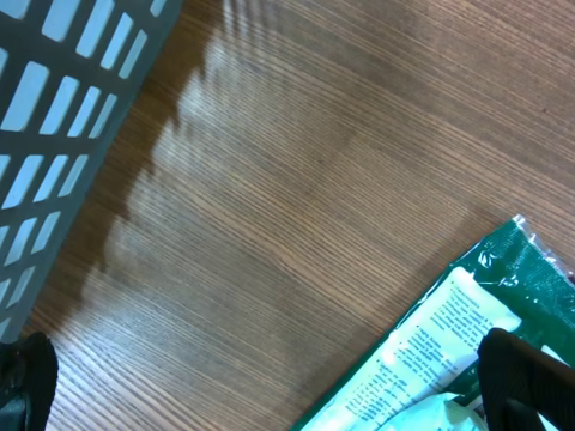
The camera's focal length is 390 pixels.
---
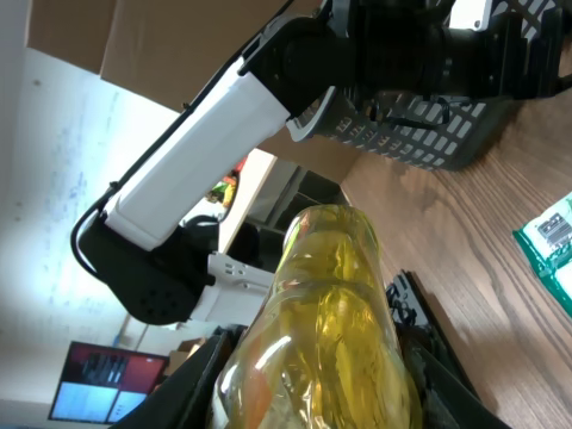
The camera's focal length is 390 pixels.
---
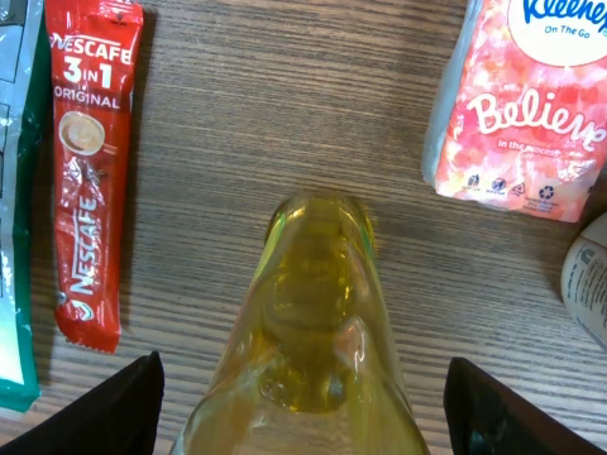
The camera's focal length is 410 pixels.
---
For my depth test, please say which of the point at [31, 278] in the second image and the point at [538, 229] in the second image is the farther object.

the point at [31, 278] in the second image

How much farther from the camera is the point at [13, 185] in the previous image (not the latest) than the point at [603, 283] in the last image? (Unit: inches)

91.7 in

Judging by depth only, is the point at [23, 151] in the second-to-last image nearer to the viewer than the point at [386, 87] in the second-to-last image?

no

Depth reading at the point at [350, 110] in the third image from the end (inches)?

about 9.9 in

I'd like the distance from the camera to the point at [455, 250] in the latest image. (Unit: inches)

about 7.0 in

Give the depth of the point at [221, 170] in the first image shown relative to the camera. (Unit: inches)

about 10.2 in

